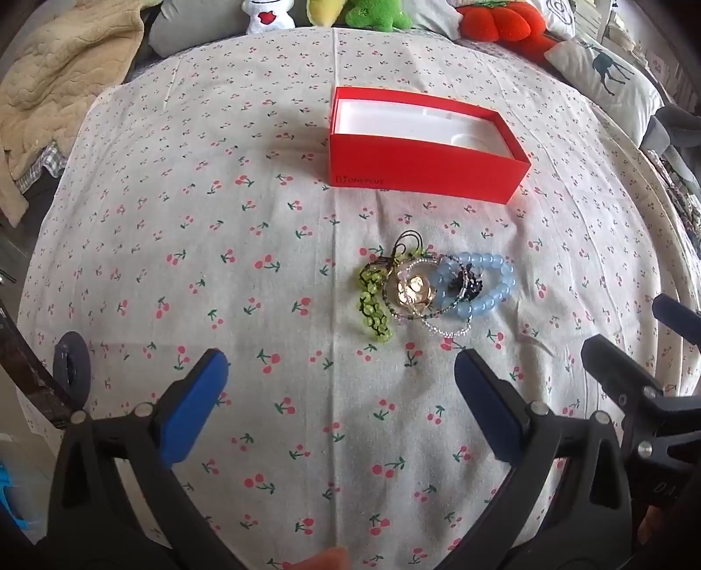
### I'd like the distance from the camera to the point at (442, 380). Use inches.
roughly 6.0 inches

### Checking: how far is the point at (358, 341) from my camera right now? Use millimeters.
roughly 165 millimeters

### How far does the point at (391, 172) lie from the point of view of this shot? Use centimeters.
roughly 20.9 centimeters

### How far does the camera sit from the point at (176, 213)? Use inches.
roughly 8.2 inches

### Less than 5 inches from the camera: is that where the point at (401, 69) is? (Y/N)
N

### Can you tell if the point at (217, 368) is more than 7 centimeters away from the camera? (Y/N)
Y

